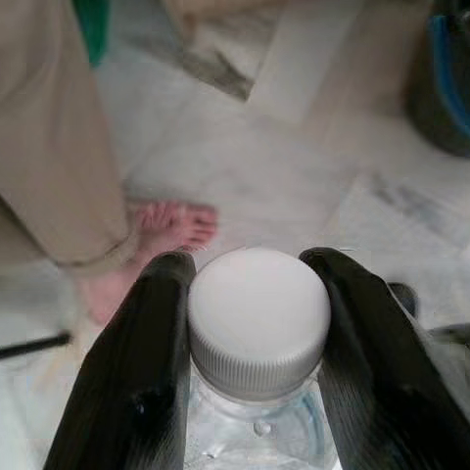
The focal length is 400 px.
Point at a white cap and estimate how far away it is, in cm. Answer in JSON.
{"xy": [258, 305], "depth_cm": 7.9}
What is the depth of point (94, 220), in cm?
43.1
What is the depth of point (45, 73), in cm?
30.0
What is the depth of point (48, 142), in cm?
33.7
